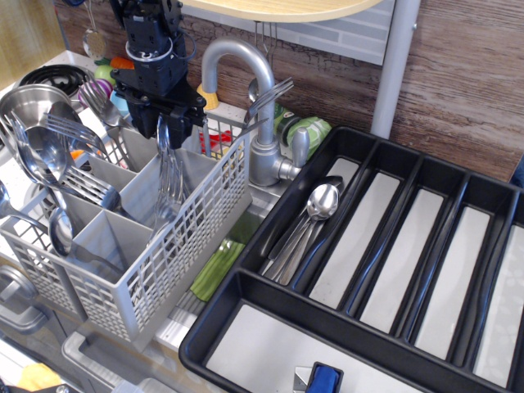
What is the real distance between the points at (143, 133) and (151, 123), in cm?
1.5
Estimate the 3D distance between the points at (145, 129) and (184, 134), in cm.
4.1
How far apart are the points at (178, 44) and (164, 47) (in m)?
0.02
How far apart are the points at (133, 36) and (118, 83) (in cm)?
8.2
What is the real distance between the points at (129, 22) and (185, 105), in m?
0.09
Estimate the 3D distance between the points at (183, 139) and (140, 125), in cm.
4.5
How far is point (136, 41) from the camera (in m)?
0.42
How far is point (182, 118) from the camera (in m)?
0.47
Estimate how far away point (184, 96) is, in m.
0.46
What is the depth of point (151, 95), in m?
0.46
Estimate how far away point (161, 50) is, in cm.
42.3
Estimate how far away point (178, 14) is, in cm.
42.6
